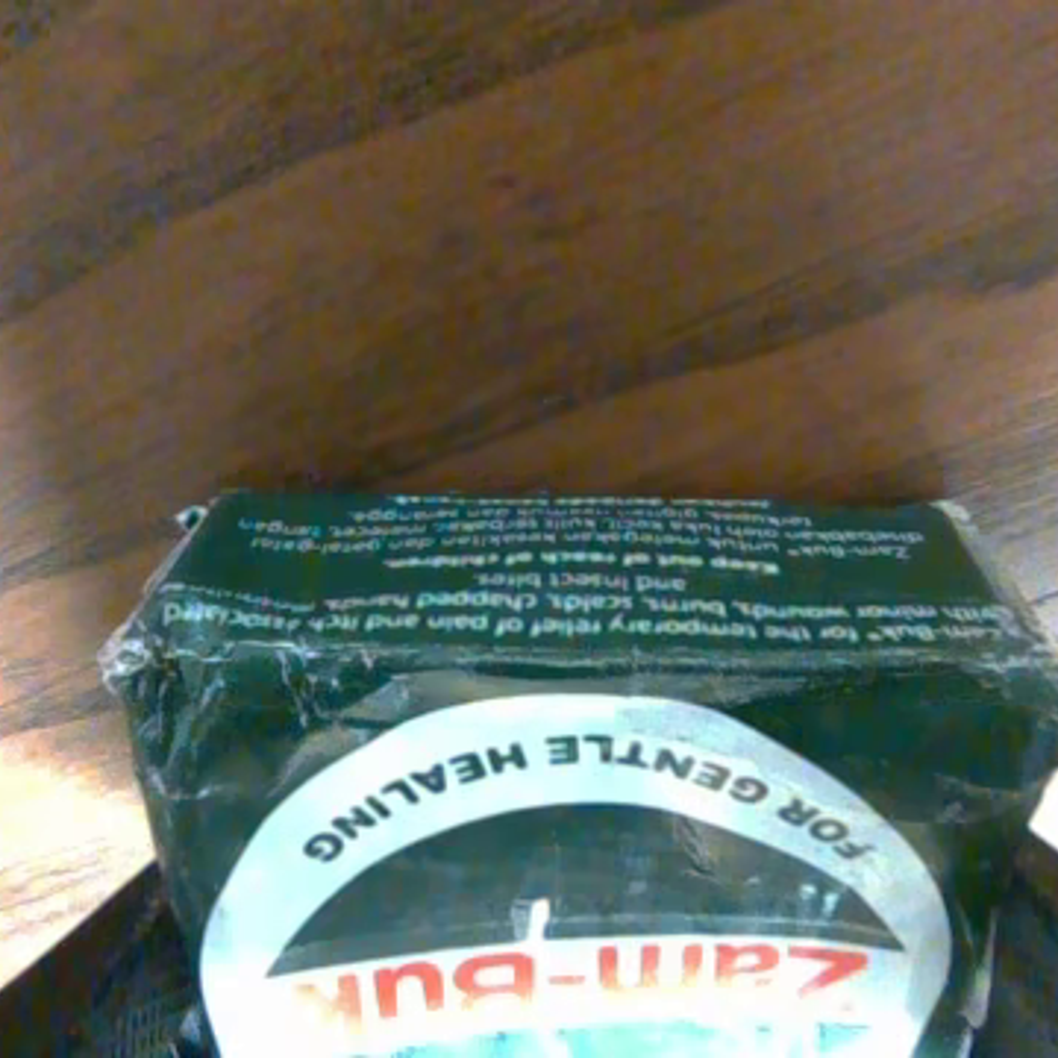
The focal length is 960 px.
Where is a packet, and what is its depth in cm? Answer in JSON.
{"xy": [603, 753], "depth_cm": 6.2}
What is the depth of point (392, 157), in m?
0.07
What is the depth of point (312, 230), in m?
0.07
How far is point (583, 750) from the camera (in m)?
0.06
